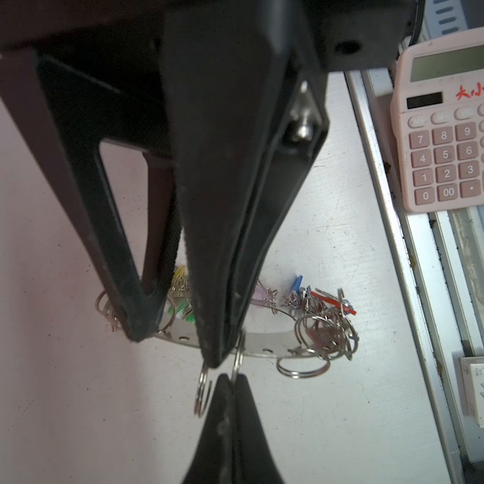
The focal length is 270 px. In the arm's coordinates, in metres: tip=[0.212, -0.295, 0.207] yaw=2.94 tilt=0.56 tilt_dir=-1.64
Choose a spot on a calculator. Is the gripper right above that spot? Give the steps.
Calculator: pixel (458, 105)
Where the gripper would land: (246, 303)
Error right in the picture ≈ 0.205 m
Error up in the picture ≈ 0.180 m
Picture right, in the arm's axes = (cos(yaw), sin(yaw)) = (cos(2.94), sin(2.94)) = (-0.980, 0.200)
Picture up, in the arm's axes = (-sin(yaw), cos(yaw)) = (-0.200, -0.980)
Move = error right × picture right + error up × picture up = 0.205 × (-0.980, 0.200) + 0.180 × (-0.200, -0.980) = (-0.237, -0.135) m
Target = tip + move = (0.212, -0.295) + (-0.237, -0.135) = (-0.025, -0.430) m
Distance to move = √((-0.237)² + (-0.135)²) = 0.273 m
Lined up (within 0.02 m)? 0.273 ≥ 0.02, so no
